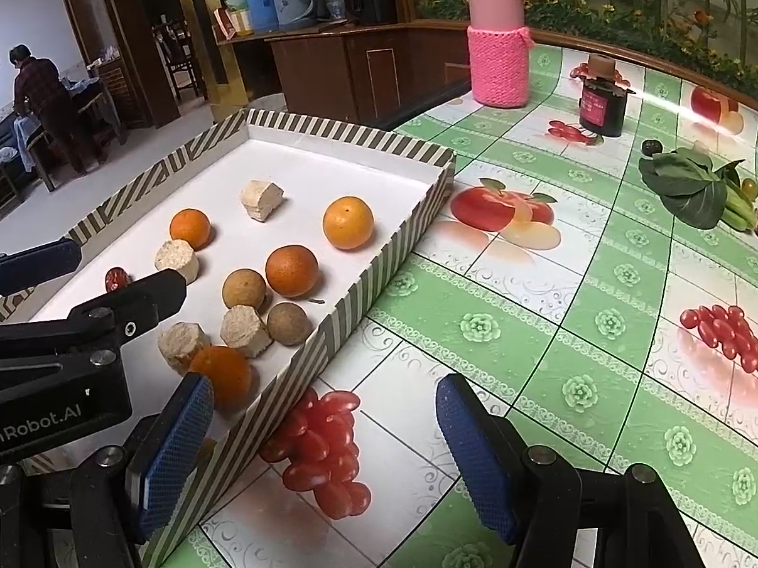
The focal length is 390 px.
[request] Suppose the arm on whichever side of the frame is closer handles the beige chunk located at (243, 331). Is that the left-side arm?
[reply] yes
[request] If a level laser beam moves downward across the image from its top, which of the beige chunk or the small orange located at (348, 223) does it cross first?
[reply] the small orange
